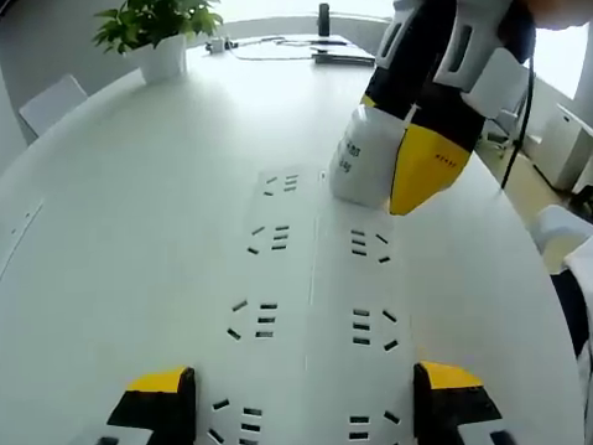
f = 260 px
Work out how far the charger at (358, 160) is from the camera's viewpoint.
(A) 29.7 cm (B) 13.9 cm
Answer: B
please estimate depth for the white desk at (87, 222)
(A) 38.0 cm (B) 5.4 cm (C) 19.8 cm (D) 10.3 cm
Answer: C
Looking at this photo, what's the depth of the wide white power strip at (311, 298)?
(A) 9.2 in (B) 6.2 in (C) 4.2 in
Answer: C
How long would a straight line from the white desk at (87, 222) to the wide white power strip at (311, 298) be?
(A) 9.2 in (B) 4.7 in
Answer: A
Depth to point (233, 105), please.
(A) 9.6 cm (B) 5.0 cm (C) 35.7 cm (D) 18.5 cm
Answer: C
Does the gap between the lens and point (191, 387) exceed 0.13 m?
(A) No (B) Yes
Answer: A
